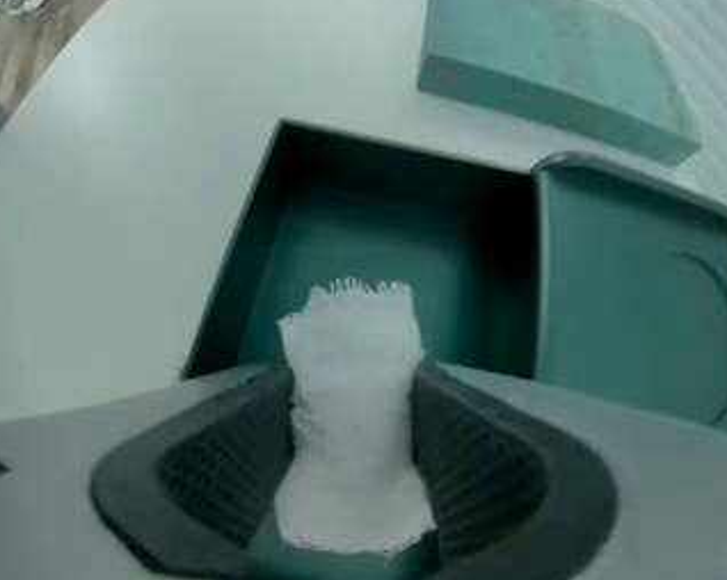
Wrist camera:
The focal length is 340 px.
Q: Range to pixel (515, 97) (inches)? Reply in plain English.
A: The camera sees pixel (515, 97) at a depth of 8.3 inches.
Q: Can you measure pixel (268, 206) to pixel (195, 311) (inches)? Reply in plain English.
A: The distance of pixel (268, 206) from pixel (195, 311) is about 2.7 inches.
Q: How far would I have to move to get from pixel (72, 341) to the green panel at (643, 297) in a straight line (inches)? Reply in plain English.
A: The real-world distance between pixel (72, 341) and the green panel at (643, 297) is approximately 11.5 inches.
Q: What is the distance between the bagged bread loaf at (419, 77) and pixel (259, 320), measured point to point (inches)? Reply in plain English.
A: I don't see a bagged bread loaf.
